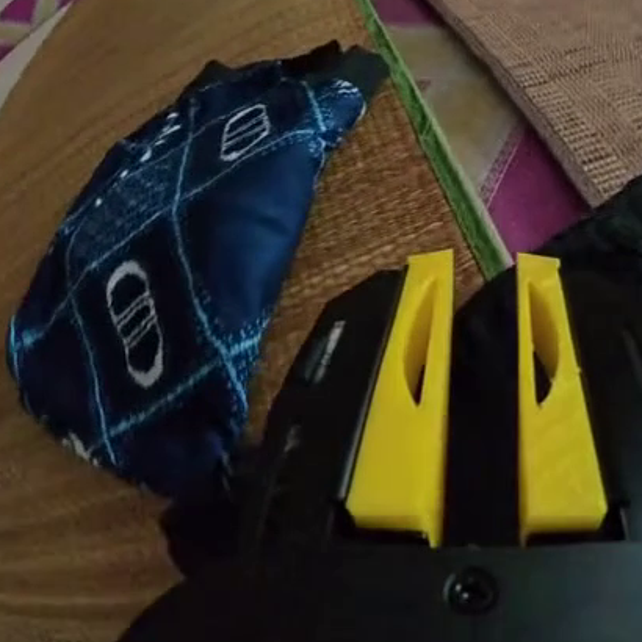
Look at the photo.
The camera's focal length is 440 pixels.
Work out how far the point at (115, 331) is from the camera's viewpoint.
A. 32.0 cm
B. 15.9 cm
A
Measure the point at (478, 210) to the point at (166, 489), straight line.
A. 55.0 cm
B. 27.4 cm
B
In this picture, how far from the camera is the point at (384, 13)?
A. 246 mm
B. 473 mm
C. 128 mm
B
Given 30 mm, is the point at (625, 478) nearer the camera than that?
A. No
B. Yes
A
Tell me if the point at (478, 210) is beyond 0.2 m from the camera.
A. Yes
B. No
A
